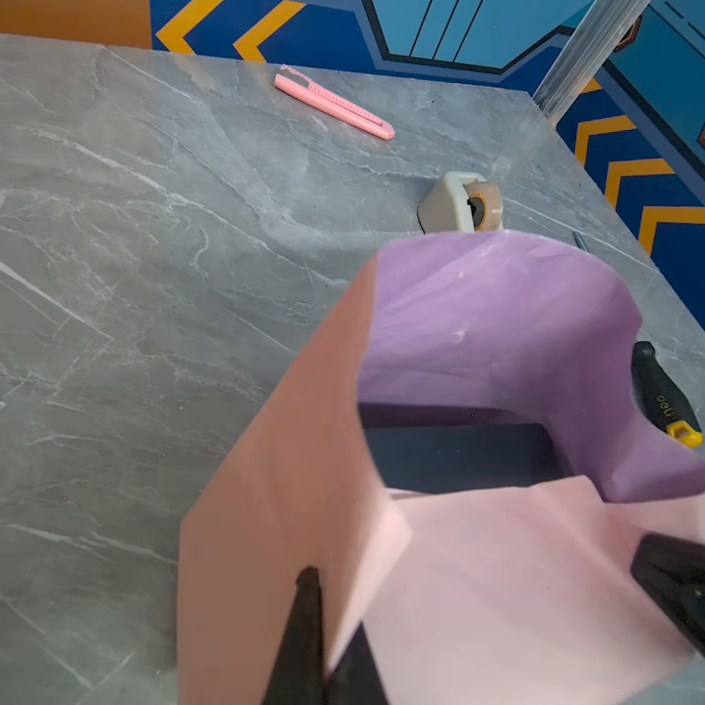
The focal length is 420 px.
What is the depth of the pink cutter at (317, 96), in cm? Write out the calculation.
Physical size ~ 14.0 cm
Edges: (277, 74), (392, 137)
Size in pixels = sqrt((392 - 277)**2 + (137 - 74)**2) = 131 px
Distance from the camera = focal length * physical size / size in pixels = 420 * 14.0 / 131 = 44.9 cm
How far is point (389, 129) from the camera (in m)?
0.480
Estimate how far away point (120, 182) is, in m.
0.350
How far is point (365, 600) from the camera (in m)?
0.077
